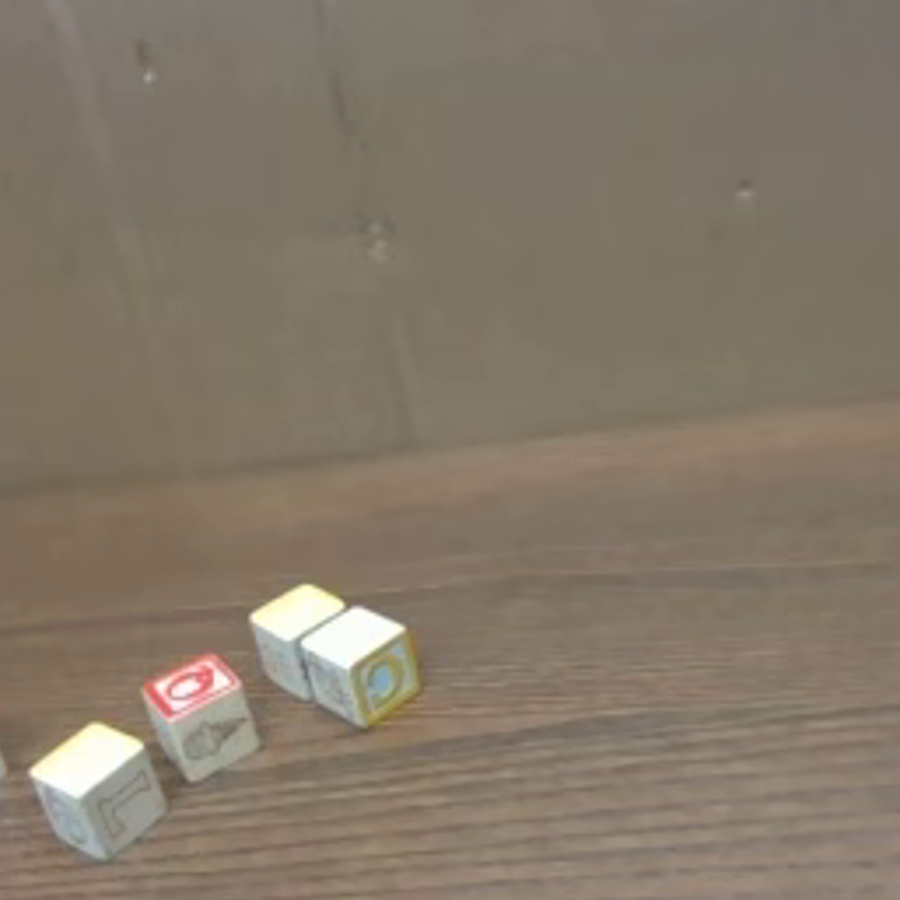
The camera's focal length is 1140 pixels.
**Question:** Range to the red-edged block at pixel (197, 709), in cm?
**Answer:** Approximately 41.4 centimetres.

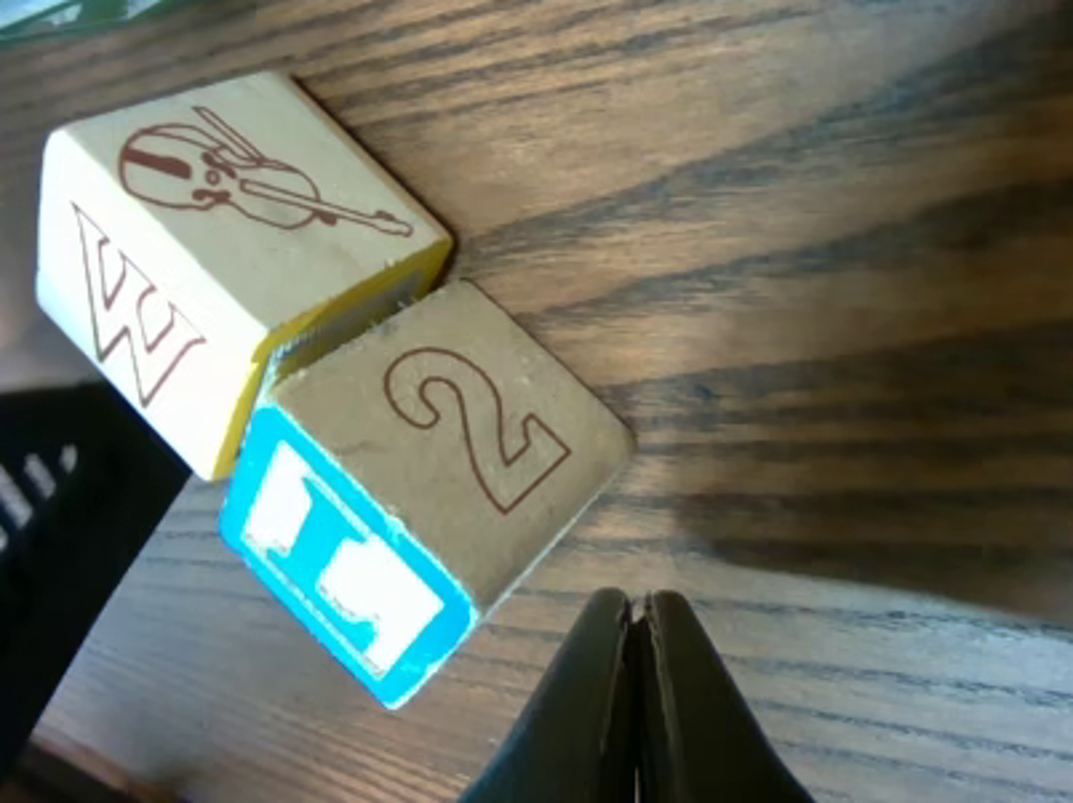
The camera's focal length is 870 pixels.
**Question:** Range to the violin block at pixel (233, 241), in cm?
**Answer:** Approximately 8.7 centimetres.

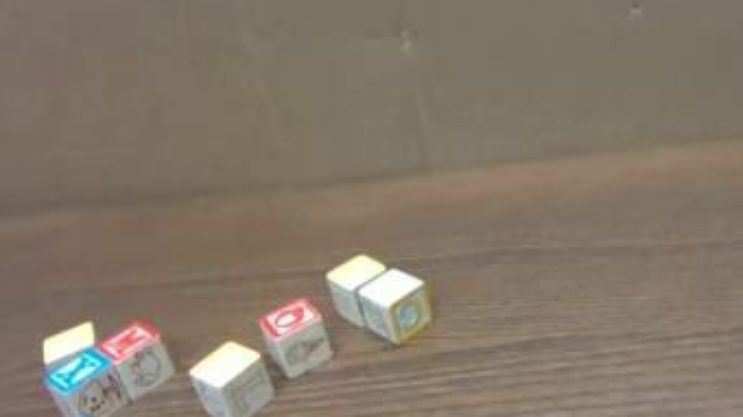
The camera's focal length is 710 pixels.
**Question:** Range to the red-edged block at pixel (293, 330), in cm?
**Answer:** Approximately 41.5 centimetres.

